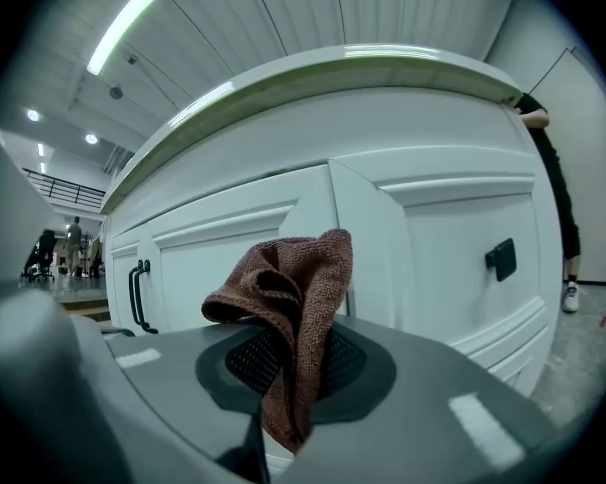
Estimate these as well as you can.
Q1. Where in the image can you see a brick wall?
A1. not in this picture

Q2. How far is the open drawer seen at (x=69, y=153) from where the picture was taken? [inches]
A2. no open drawer visible

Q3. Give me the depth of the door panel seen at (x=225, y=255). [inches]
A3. 5.7

